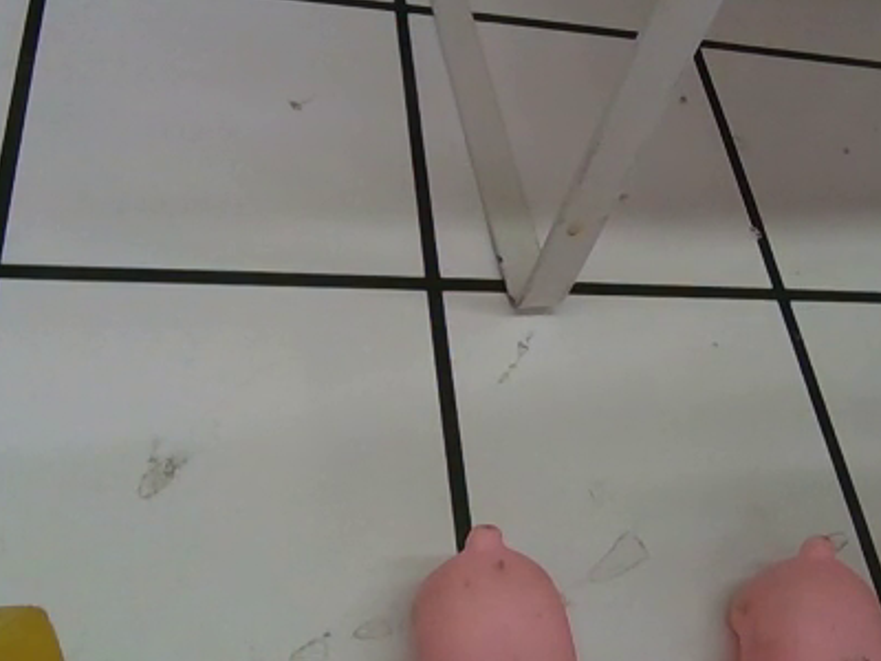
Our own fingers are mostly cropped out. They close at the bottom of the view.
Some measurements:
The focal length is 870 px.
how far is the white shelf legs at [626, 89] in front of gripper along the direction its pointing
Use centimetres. 9.1 centimetres
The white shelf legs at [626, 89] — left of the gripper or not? no
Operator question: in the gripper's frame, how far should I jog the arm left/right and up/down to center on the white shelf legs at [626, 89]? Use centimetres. 2.5 centimetres right and 4.2 centimetres up
